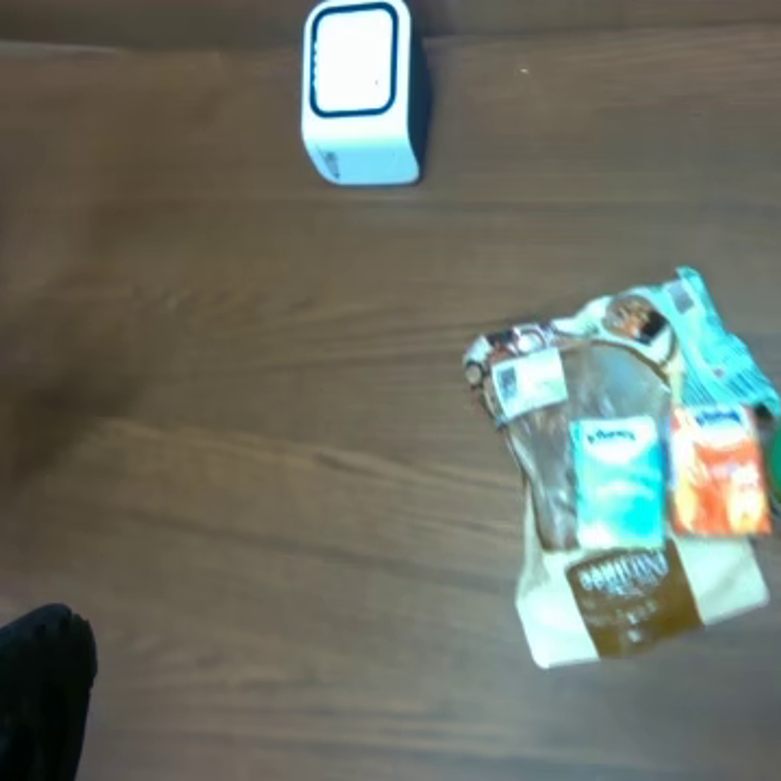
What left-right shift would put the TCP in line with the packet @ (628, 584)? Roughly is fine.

10 centimeters right.

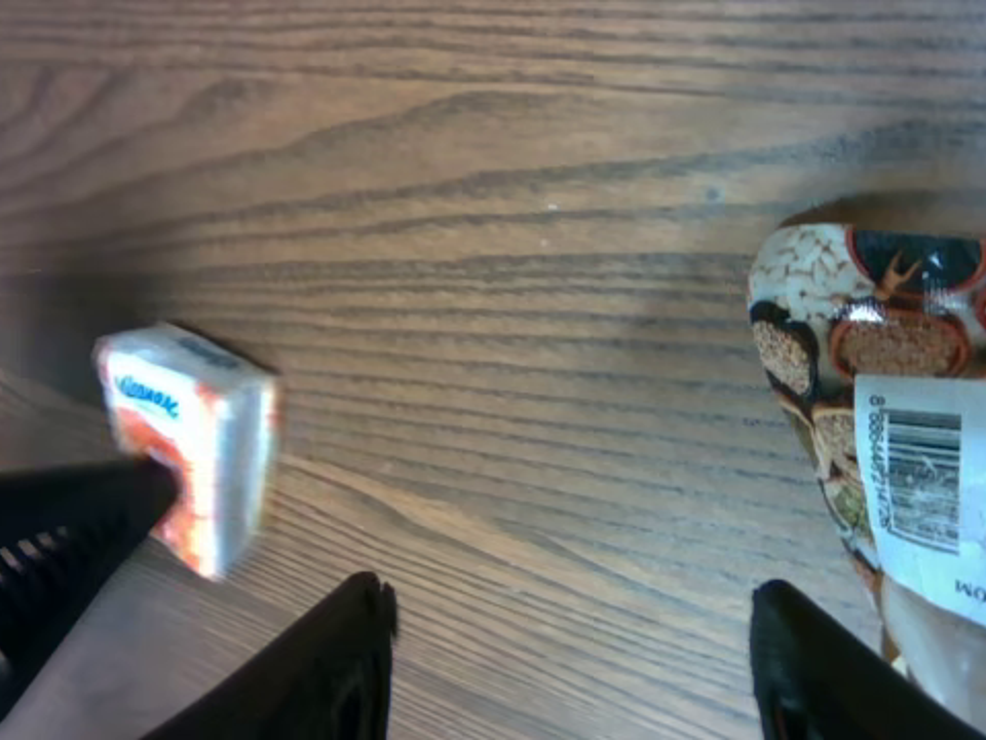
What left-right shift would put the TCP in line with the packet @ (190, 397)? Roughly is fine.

12 centimeters left.

